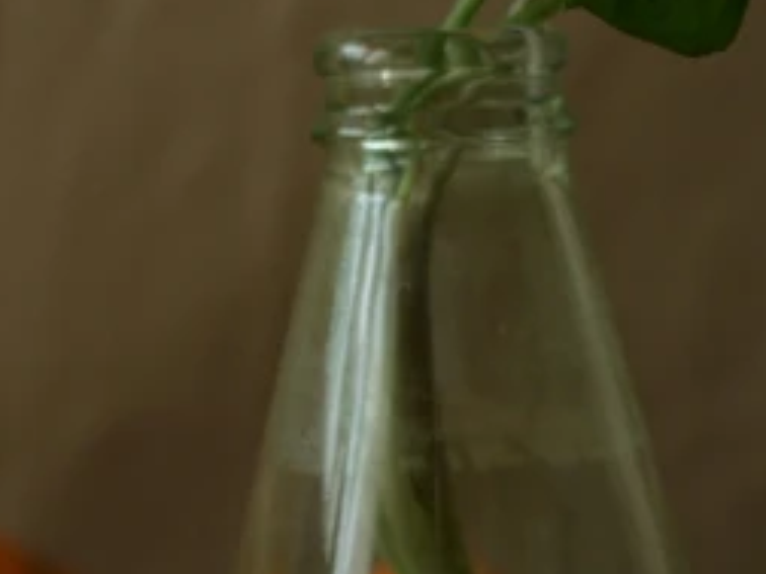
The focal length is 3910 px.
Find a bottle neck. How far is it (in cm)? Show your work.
Pixel: (442, 92)
Edge pixels: (323, 95), (560, 89)
Apparent span = √((560 − 323)² + (95 − 89)²) = 237 px
Real span ≈ 3.1 cm
Depth = focal length × real span ÷ apparent span = 3910 × 3.1 ÷ 237 = 51.1 cm
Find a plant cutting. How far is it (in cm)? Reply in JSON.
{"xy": [500, 469], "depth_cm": 50.5}
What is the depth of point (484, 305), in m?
0.512
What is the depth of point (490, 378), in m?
0.508
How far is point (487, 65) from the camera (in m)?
0.502
